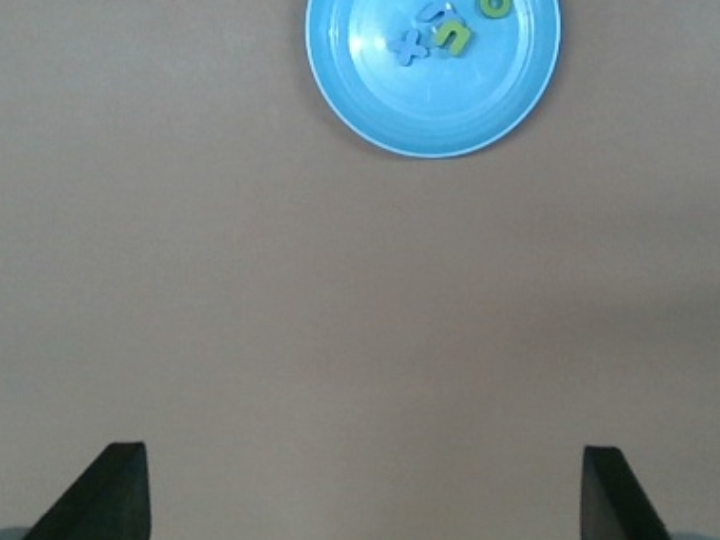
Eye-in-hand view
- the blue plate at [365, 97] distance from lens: 0.587 metres
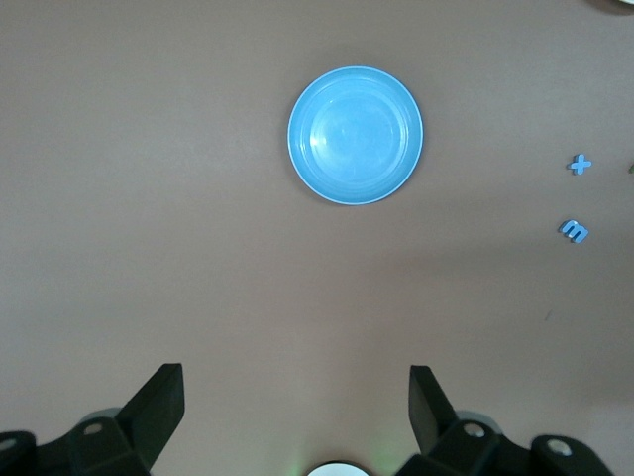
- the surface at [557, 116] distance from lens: 0.571 metres
